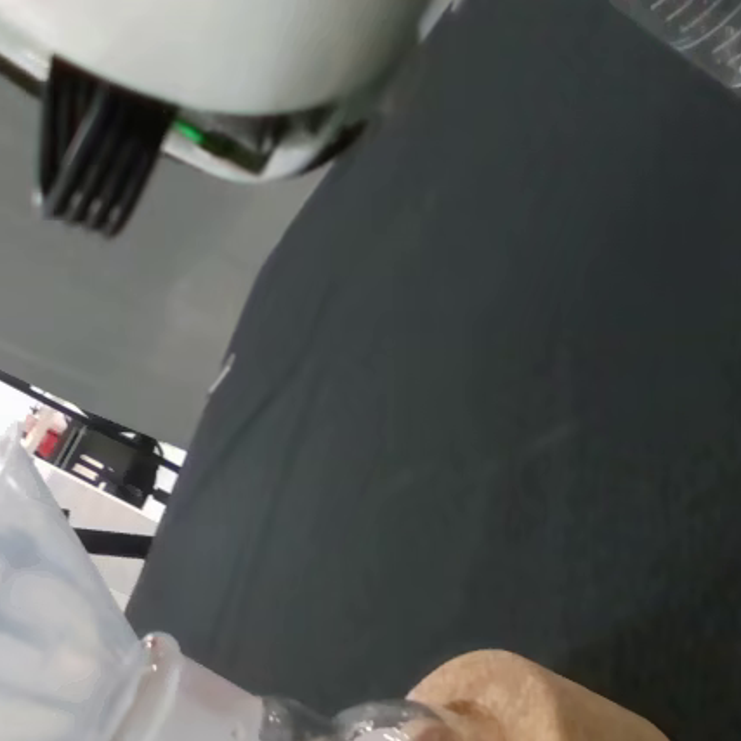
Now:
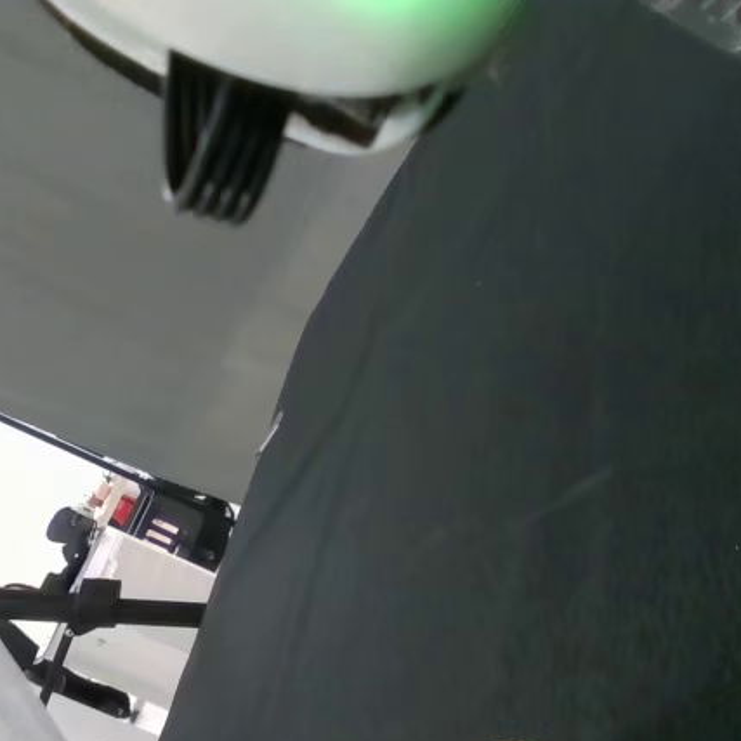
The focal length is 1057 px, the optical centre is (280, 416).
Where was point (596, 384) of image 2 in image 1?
[562, 349]
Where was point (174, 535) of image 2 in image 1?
[100, 470]
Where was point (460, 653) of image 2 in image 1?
[423, 582]
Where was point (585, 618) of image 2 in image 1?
[545, 554]
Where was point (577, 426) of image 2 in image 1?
[542, 385]
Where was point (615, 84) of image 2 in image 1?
[589, 67]
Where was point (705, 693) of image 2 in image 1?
[652, 617]
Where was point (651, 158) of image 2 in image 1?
[623, 144]
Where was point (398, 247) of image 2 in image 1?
[361, 201]
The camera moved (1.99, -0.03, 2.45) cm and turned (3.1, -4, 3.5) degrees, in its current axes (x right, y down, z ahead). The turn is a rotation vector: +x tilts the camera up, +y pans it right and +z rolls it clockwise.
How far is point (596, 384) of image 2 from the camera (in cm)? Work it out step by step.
In image 1: (562, 349)
Lens distortion: small
Corrected for the turn = (562, 349) rotated by (-3.1, 4, -3.5) degrees = (639, 386)
Parallax in x = 639 − 596 = 43 px
Pixels from centre = 639 − 280 = 359 px
Depth = (focal length × move right − pixels from centre × move ahead) / parallax = (1057 × 1.99 − 359 × 2.45) / 43 = (2103.43 − 879.55) / 43 = 1223.88 / 43 = 28.5 cm
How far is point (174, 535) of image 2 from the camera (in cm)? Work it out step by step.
In image 1: (100, 470)
Lens distortion: small
Corrected for the turn = (100, 470) rotated by (-3.1, 4, -3.5) degrees = (180, 535)
Parallax in x = 180 − 174 = 6 px, too small to triangulate
Estimated depth ≈ 350.6 cm
